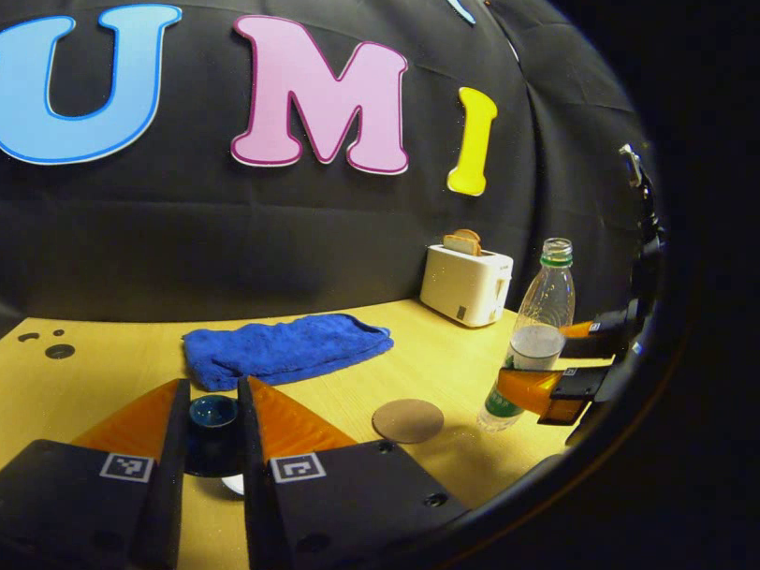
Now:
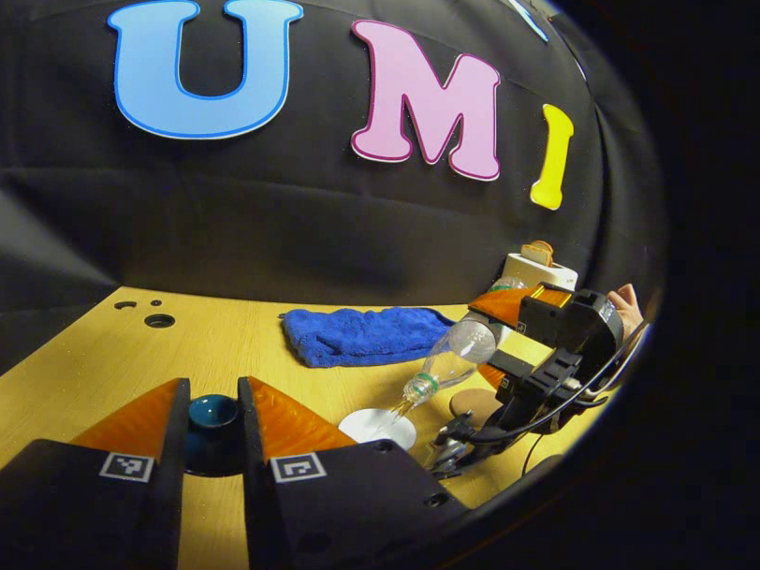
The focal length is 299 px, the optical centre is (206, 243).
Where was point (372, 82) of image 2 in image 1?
[254, 82]
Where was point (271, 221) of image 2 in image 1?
[155, 240]
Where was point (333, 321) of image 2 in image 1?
[235, 339]
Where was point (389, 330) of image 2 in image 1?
[298, 344]
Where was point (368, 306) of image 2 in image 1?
[279, 317]
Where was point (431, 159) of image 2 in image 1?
[326, 158]
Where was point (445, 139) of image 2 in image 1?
[341, 135]
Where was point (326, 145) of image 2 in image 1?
[207, 155]
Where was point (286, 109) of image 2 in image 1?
[159, 122]
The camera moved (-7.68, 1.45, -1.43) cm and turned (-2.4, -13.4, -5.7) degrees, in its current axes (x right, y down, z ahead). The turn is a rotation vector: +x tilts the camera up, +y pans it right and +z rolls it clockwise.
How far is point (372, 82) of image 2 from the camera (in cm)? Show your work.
Same point in image 1: (254, 82)
Lens distortion: too large to triangulate
Estimated depth: about 35.1 cm
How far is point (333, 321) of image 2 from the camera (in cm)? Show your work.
Same point in image 1: (235, 339)
Lens distortion: too large to triangulate
Estimated depth: about 46.0 cm
